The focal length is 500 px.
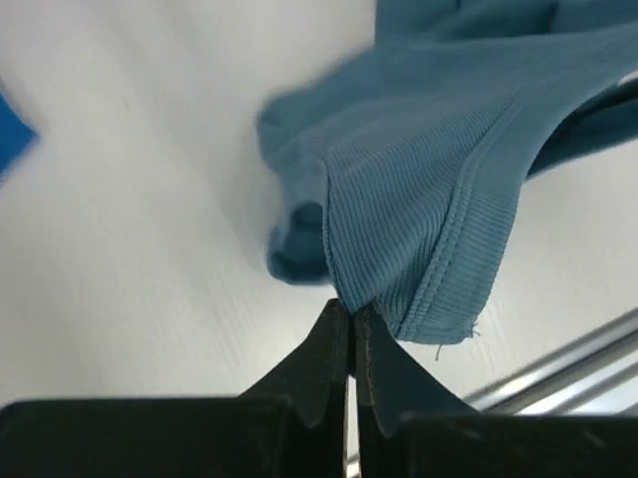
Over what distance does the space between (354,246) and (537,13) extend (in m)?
0.272

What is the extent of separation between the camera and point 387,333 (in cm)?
11.1

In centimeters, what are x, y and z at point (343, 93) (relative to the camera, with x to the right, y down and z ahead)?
(1.7, -9.6, 33.1)

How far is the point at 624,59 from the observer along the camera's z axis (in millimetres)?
180

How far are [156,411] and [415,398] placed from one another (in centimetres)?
5.1

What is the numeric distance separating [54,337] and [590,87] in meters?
0.325

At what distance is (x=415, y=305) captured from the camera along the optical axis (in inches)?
5.47

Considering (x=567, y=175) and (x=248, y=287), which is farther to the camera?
(x=567, y=175)

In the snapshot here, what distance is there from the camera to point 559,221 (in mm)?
366

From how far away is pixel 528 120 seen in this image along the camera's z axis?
0.548ft

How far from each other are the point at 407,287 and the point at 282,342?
0.213 meters

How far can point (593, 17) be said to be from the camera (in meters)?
0.288

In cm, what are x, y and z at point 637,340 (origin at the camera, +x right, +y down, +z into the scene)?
(25.3, 8.1, 37.7)

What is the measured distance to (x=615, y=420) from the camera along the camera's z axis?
0.103 ft

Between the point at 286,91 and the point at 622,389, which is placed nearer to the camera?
the point at 286,91

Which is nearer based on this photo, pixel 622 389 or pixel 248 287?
pixel 248 287

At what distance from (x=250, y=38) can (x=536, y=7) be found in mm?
192

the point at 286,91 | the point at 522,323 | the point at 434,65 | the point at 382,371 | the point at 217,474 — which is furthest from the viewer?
the point at 522,323

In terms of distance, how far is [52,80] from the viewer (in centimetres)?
32.2

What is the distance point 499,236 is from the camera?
14.4cm

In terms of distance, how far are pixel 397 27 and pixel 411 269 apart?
25.6 centimetres

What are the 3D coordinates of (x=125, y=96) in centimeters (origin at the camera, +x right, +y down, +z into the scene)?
(-12.3, -9.1, 32.7)

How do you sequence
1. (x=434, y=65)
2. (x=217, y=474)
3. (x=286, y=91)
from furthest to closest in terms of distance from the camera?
(x=286, y=91), (x=434, y=65), (x=217, y=474)
